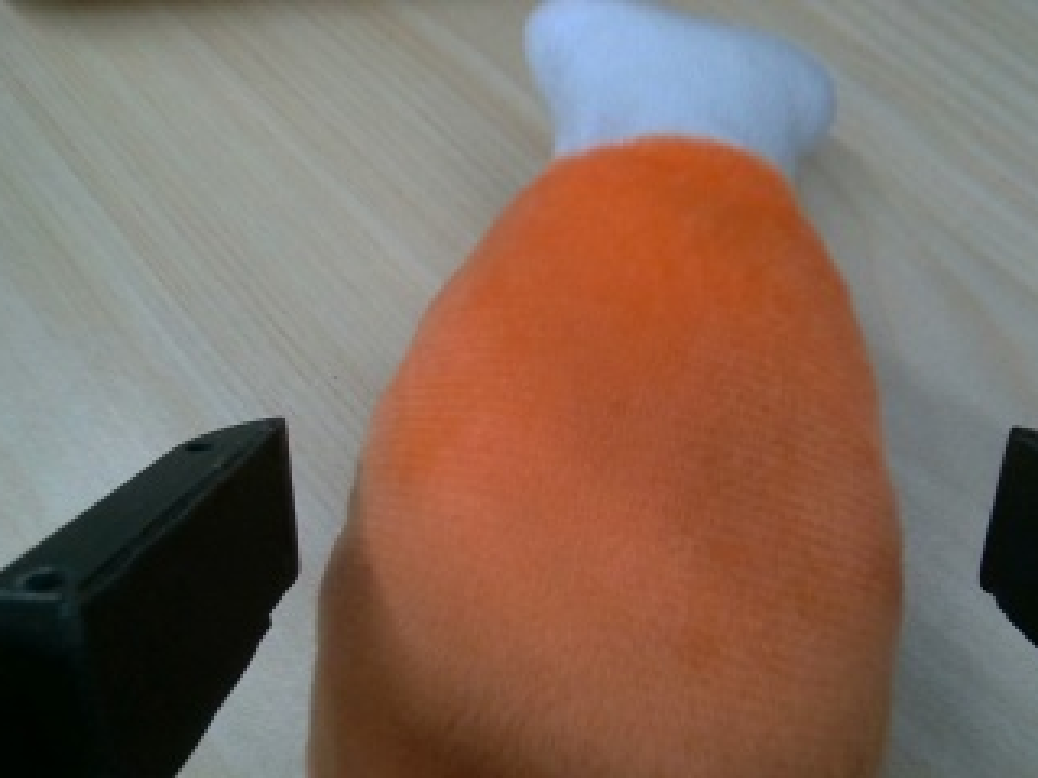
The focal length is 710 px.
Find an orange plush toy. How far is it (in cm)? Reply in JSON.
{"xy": [611, 594], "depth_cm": 7.6}
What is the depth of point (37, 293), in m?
0.142
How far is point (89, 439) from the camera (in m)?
0.133
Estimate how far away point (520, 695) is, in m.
0.074
